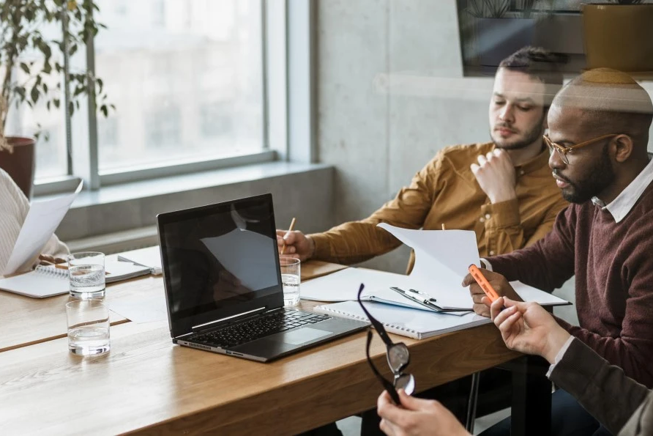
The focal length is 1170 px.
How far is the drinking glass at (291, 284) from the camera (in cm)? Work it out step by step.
Endpoints: (290, 254), (290, 307)
Physical size ≈ 10.4 cm
Size in pixels = 307 - 254 = 53 px
Distance from the camera = focal length · physical size / size in pixels = 1170 · 10.4 / 53 = 229.6 cm
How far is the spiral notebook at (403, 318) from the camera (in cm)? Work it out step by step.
Endpoints: (313, 308), (482, 325)
Physical size ≈ 30.4 cm
Size in pixels = √((482 - 313)² + (325 - 308)²) = 170 px
Distance from the camera = focal length · physical size / size in pixels = 1170 · 30.4 / 170 = 209.2 cm
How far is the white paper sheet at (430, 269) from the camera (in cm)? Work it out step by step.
Endpoints: (377, 225), (470, 306)
Physical size ≈ 24.2 cm
Size in pixels = √((470 - 377)² + (306 - 225)²) = 123 px
Distance from the camera = focal length · physical size / size in pixels = 1170 · 24.2 / 123 = 230.2 cm
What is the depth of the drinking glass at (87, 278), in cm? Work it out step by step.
Endpoints: (87, 252), (87, 299)
Physical size ≈ 9.3 cm
Size in pixels = 299 - 252 = 47 px
Distance from the camera = focal length · physical size / size in pixels = 1170 · 9.3 / 47 = 231.5 cm
